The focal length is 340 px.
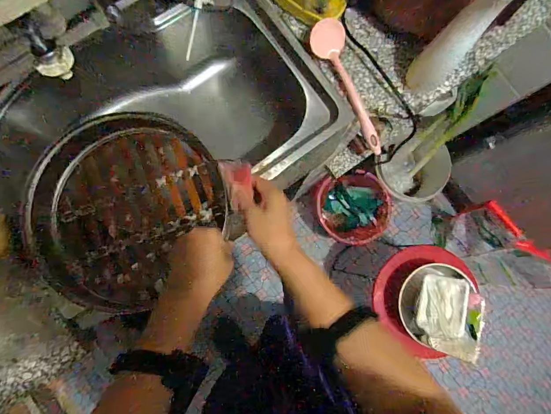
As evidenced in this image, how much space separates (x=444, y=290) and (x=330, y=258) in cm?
57.0

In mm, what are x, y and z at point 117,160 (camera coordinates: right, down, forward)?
(-255, -75, 545)

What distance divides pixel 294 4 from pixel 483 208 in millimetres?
954

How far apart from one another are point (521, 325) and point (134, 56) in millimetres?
1604

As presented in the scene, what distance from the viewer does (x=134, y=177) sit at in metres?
0.549

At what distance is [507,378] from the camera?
1.366 meters

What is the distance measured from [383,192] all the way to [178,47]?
790mm

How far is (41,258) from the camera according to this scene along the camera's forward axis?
0.511m

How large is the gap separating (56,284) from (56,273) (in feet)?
0.054

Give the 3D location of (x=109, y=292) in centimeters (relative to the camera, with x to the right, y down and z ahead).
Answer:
(-27.2, 13.9, 54.9)

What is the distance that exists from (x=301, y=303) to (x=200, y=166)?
28.2 centimetres

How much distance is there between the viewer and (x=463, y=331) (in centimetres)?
79.5

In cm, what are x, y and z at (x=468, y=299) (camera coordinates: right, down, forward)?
(46.6, 22.4, 81.0)

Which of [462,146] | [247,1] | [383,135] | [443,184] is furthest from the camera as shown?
[443,184]

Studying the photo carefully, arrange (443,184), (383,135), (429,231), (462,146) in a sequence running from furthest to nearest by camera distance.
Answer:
(429,231), (443,184), (462,146), (383,135)

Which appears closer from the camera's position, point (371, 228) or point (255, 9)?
point (255, 9)

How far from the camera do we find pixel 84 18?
1.919 ft

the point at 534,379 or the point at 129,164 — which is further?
the point at 534,379

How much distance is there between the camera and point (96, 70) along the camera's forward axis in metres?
0.650

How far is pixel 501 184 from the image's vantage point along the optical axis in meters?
1.063

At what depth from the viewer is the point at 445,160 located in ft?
3.888

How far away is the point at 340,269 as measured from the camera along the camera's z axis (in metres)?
1.387
